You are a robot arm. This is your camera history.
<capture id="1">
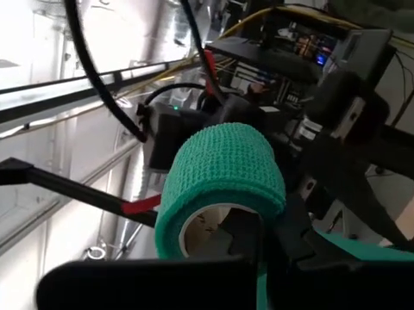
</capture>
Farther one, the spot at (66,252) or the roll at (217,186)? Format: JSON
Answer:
{"answer": "spot at (66,252)"}
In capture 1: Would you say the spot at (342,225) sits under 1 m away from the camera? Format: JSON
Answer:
{"answer": false}
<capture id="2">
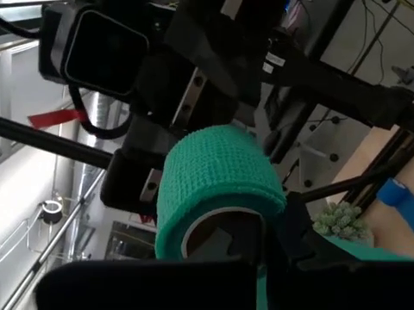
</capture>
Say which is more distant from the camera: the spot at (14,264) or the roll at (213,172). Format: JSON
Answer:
{"answer": "spot at (14,264)"}
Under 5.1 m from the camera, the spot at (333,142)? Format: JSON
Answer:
{"answer": true}
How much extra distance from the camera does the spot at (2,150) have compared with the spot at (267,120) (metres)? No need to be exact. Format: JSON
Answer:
{"answer_m": 1.6}
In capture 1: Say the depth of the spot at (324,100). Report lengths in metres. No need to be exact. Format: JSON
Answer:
{"answer_m": 0.2}
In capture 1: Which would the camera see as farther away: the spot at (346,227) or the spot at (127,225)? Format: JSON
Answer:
{"answer": "spot at (127,225)"}
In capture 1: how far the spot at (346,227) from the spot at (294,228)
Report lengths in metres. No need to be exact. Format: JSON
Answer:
{"answer_m": 2.5}
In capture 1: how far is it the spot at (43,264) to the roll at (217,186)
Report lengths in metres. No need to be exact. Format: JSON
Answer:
{"answer_m": 4.3}
